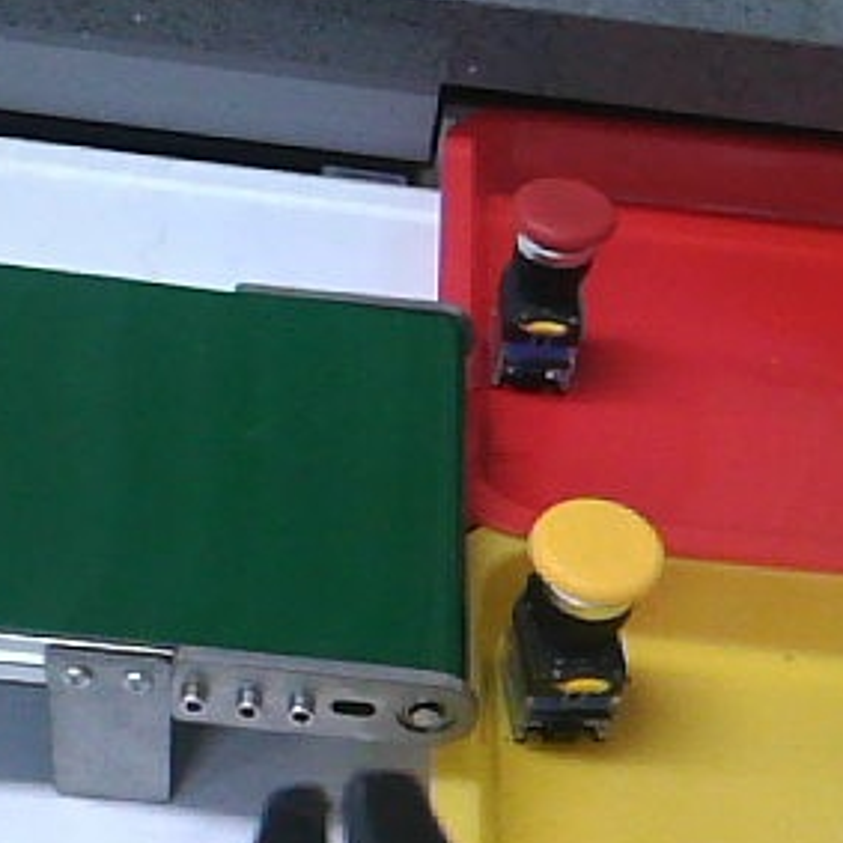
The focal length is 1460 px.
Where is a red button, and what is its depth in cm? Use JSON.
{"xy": [564, 215], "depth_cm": 51.8}
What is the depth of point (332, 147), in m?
0.656
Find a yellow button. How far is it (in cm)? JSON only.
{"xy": [597, 552], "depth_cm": 40.9}
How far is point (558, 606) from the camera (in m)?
0.414
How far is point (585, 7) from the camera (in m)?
0.584
